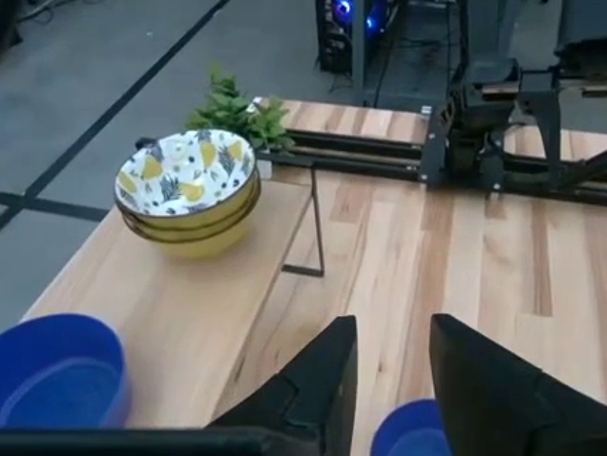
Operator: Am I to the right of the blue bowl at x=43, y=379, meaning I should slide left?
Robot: Yes
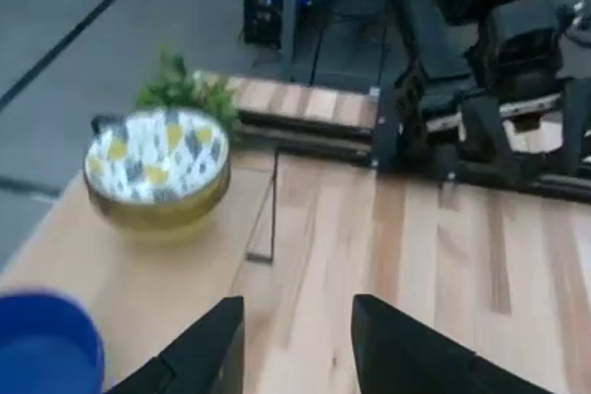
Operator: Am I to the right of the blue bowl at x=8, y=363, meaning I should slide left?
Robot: Yes
